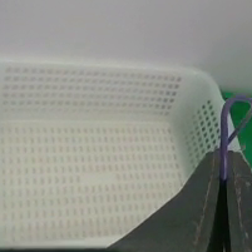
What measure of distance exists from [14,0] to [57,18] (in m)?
0.056

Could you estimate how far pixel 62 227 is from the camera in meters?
0.665

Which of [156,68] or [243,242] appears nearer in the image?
[243,242]

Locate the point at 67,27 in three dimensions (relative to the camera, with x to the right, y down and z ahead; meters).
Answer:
(-0.072, -0.125, 0.643)

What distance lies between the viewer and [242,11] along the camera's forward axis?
2.169 ft

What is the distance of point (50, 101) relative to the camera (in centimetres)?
73.0

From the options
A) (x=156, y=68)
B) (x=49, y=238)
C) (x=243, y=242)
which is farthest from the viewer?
(x=156, y=68)

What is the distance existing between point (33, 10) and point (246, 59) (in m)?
0.330

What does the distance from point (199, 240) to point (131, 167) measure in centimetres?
65.7

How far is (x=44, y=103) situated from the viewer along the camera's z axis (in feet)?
2.400

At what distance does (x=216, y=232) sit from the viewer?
92 millimetres

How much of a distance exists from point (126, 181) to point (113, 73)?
0.508 ft

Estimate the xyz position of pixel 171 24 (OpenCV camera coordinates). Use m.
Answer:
(0.061, -0.137, 0.663)

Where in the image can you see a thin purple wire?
(227,126)

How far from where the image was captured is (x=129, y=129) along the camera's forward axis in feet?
2.538

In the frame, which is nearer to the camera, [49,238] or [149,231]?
[149,231]

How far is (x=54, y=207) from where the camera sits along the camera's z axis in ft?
2.219

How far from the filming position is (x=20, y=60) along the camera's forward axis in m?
0.673
